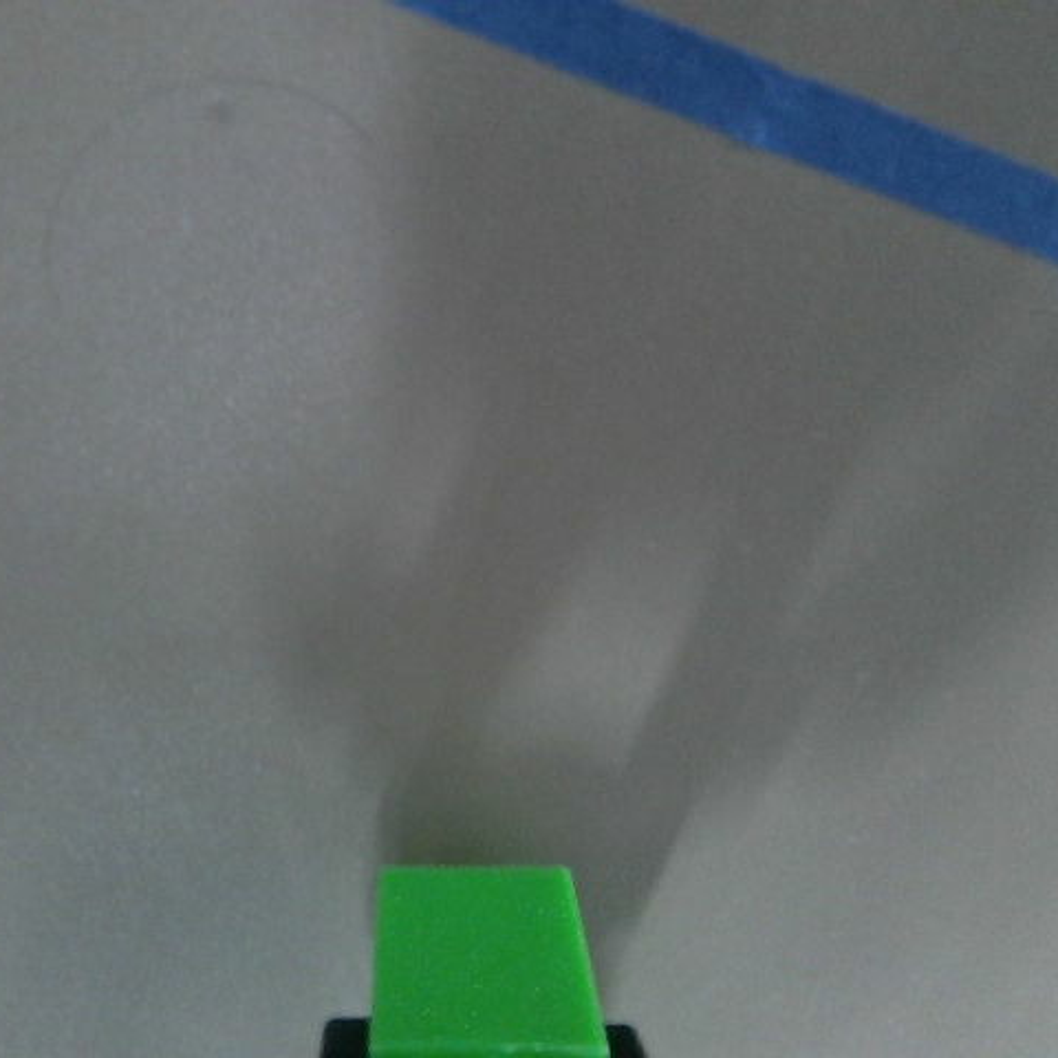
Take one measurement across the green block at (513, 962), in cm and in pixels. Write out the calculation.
Real size ≈ 2.9 cm
Opposite edges: (375, 962), (589, 962)
Size in the image = 589 − 375 = 214 px
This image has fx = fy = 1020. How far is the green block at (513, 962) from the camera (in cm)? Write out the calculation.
Depth = focal length × real size ÷ size in the image = 1020 × 2.9 ÷ 214 = 13.8 cm
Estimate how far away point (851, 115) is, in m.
0.138
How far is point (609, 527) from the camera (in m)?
0.156
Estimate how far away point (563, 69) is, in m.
0.136
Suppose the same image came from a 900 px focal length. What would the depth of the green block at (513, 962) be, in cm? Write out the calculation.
Depth = focal length × real size ÷ size in the image = 900 × 2.9 ÷ 214 = 12.2 cm
